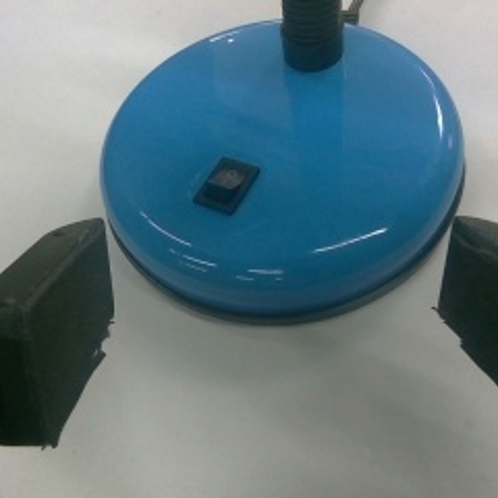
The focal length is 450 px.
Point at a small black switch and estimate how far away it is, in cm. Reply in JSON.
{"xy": [220, 191], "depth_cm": 15.3}
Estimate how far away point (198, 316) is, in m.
0.161
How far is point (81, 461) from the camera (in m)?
0.141
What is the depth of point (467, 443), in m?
0.128
